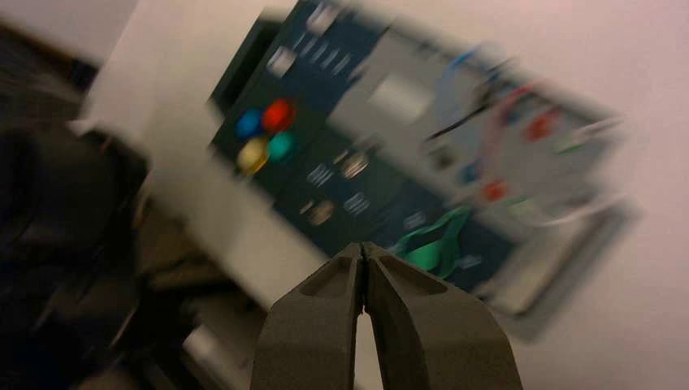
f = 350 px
Operator: Give the 3D distance separating pixel [280, 313] and pixel [199, 241]. Use centimetres.
Robot: 43.9 centimetres
Operator: What's the camera depth reading for pixel [183, 56]? Use centimetres.
Robot: 54.8 centimetres
Operator: In this picture, how far from the camera is pixel [234, 215]? Use centimetres.
Robot: 46.4 centimetres
Operator: Which one is farther, camera-wise: pixel [130, 75] or pixel [192, 262]?
Robot: pixel [130, 75]
